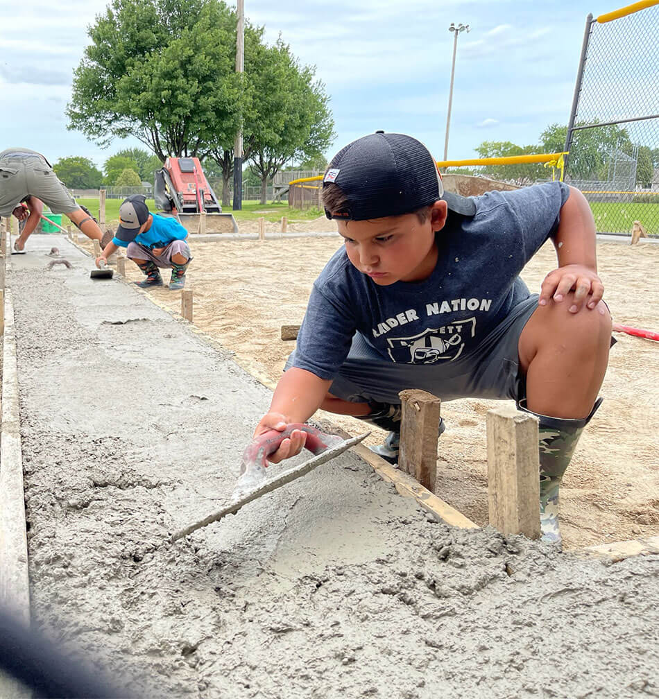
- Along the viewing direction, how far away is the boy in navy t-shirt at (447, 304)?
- 5.4 feet
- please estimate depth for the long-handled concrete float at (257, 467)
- 5.0 feet
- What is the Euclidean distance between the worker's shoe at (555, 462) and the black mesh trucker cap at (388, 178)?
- 1.8 feet
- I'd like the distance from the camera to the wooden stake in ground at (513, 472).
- 4.7 feet
